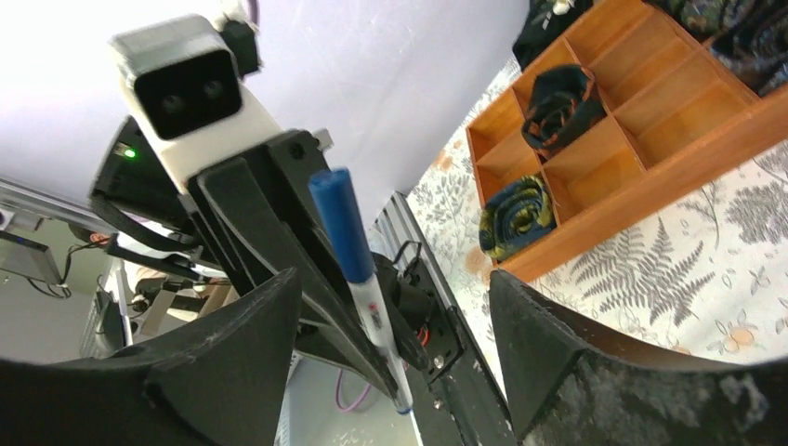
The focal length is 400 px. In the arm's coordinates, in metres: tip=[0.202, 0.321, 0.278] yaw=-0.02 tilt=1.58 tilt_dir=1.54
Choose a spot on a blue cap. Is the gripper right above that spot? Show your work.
Blue cap: pixel (332, 192)
Where the gripper would land: (717, 407)
Error right in the picture: about 0.029 m (measured parallel to the ground, though from here the point appears left of the landing spot)
Error up in the picture: about -0.005 m (measured parallel to the ground, though from here the point appears above the landing spot)
Picture right, in the arm's axes = (cos(yaw), sin(yaw)) = (cos(-0.02), sin(-0.02)) = (1.000, -0.020)
Picture up, in the arm's axes = (-sin(yaw), cos(yaw)) = (0.020, 1.000)
Move = error right * picture right + error up * picture up = 0.029 * (1.000, -0.020) + (-0.005) * (0.020, 1.000) = (0.029, -0.006) m
New position = tip + move = (0.202, 0.321) + (0.029, -0.006) = (0.231, 0.315) m
Length of the move = sqrt(0.029^2 + (-0.006)^2) = 0.030 m
Lined up (within 0.02 m)? 0.030 >= 0.02, so no
